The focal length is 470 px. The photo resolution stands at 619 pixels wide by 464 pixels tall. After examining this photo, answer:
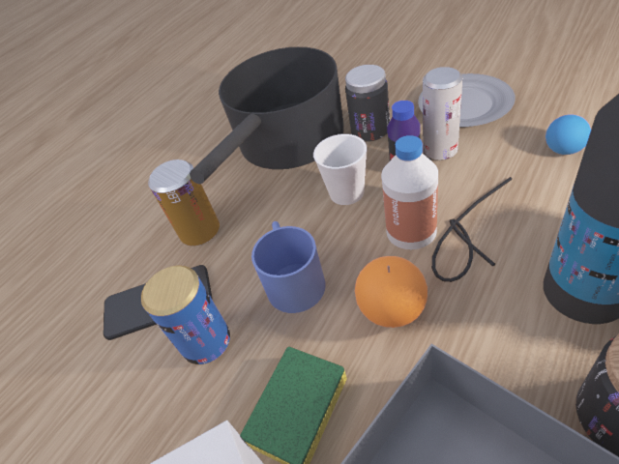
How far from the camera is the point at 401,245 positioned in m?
0.64

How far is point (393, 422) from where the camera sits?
1.544 feet

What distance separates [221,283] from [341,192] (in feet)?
0.71

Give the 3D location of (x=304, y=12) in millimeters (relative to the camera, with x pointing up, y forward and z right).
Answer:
(558, 1195, -13)

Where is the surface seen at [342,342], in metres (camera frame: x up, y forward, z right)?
(-0.132, 0.563, 0.040)

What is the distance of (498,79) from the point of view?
0.83 meters

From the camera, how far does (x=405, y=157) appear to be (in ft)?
1.78

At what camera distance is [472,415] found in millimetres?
481

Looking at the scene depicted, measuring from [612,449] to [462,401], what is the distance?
130 mm

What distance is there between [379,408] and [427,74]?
449 millimetres

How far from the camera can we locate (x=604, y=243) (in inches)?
17.18

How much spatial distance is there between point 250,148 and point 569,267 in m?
0.50

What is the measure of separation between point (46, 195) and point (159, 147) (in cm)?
22.6

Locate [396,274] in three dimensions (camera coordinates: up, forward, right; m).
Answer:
(-0.046, 0.522, 0.096)

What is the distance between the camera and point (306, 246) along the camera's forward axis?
0.61 m

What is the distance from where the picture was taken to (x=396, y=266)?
53.0 cm

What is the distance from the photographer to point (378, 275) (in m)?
0.53
